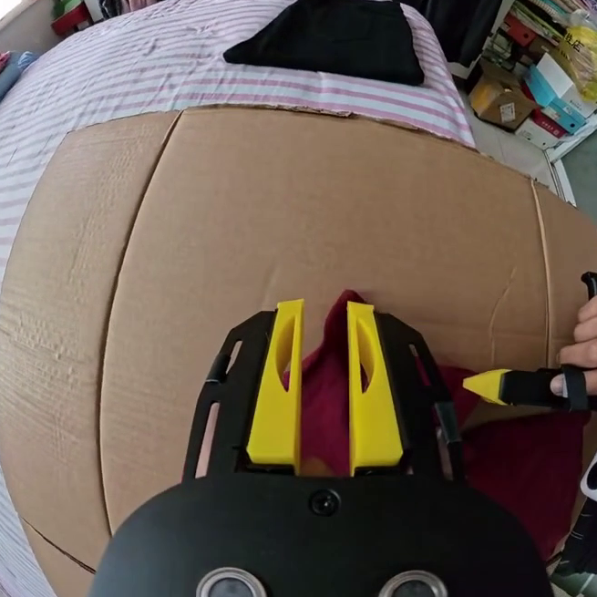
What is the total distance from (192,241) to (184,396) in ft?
0.549

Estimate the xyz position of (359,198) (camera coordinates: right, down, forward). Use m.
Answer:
(0.070, -0.117, 0.281)

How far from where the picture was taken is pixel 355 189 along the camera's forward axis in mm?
283

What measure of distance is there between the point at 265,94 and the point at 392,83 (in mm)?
225

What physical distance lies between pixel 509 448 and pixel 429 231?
284 mm

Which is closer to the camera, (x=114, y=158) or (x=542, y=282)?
(x=542, y=282)

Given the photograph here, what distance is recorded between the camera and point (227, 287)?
264 millimetres

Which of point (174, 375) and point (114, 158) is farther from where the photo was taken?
point (114, 158)

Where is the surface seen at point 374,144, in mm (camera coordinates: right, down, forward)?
(97, -204, 296)

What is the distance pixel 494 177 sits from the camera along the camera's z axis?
0.291 metres

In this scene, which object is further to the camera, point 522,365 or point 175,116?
point 175,116

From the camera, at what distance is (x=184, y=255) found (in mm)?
271

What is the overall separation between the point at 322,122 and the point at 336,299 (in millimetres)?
245

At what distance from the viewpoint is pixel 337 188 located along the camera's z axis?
0.930 feet

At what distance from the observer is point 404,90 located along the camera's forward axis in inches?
13.28

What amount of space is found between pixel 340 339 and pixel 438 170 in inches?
10.35

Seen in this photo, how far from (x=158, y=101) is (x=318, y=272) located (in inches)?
16.17

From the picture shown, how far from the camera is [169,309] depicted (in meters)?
0.260

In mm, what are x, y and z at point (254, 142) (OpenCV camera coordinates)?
(-59, -202, 299)

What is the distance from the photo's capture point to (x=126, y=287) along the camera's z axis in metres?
0.265

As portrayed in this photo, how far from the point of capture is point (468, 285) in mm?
261
